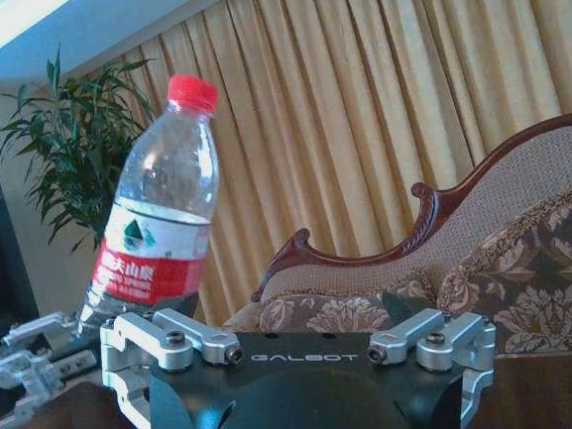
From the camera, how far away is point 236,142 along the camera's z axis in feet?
8.182

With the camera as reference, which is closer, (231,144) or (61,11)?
(61,11)

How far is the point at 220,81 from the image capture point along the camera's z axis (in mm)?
2446

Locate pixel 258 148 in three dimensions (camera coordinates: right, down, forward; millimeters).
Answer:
(-176, -420, 2446)

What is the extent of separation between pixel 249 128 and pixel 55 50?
123.3 cm

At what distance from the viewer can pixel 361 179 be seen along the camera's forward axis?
222.7cm

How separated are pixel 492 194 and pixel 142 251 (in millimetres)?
1525

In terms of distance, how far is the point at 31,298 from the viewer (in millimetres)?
2157

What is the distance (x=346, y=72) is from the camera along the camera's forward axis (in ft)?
7.123

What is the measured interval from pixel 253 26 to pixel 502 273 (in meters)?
1.926

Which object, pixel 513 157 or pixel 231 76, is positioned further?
pixel 231 76

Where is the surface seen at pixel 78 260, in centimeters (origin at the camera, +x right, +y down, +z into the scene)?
(-149.6, 32.9, 274.5)

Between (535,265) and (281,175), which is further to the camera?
(281,175)

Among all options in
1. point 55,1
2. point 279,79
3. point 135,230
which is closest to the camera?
point 135,230

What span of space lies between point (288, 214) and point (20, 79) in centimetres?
195.9

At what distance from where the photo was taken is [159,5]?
84.01 inches

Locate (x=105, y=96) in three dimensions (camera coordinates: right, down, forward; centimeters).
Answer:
(-101.9, -66.8, 213.9)

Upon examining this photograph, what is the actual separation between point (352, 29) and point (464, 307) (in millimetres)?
1576

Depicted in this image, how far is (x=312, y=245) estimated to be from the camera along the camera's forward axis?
7.799ft

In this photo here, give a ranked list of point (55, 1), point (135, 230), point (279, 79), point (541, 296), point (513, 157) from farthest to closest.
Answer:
1. point (279, 79)
2. point (55, 1)
3. point (513, 157)
4. point (541, 296)
5. point (135, 230)

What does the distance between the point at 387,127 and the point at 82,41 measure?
185.2 centimetres

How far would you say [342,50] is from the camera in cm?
216.2

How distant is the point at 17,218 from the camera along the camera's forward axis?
2416 mm
